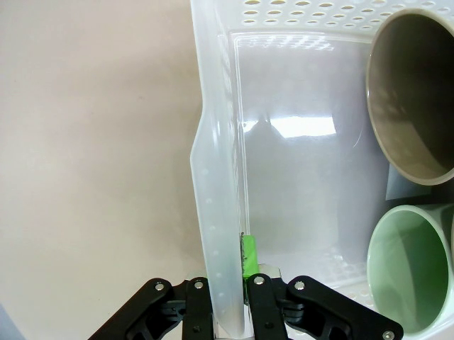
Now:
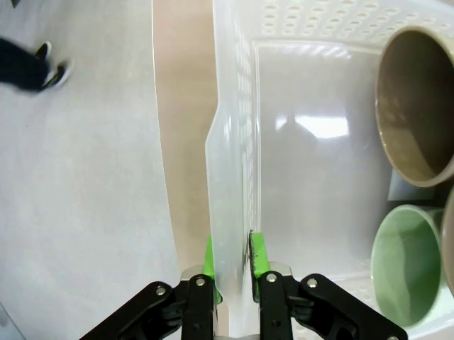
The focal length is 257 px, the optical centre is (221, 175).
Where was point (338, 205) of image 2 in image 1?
[13, 251]
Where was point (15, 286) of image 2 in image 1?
out of view
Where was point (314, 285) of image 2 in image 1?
on the gripper
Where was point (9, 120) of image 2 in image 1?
out of view
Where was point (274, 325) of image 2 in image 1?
on the gripper
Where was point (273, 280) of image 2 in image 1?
on the gripper
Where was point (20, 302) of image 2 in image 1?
out of view
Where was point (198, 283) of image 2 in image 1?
on the gripper
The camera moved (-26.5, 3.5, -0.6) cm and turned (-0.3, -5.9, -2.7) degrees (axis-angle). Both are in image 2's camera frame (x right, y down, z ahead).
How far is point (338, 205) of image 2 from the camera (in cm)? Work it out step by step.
Same point in image 1: (13, 251)
Lens distortion: too large to triangulate
Estimated depth ~ 19.4 cm
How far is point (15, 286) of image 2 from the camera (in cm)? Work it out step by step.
Same point in image 1: out of view, so can't triangulate
Estimated depth ~ 104.3 cm
